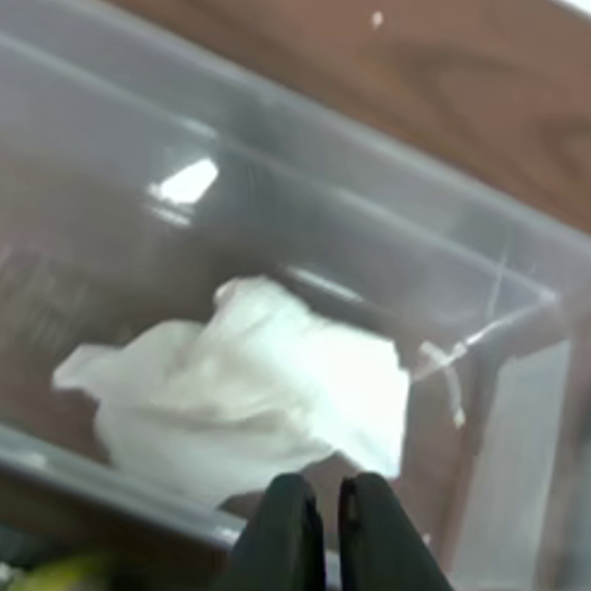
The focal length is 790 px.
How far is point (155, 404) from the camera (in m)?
0.29
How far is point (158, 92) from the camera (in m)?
0.27
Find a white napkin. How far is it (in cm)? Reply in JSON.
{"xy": [244, 394], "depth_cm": 28.6}
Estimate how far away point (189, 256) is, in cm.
31.7
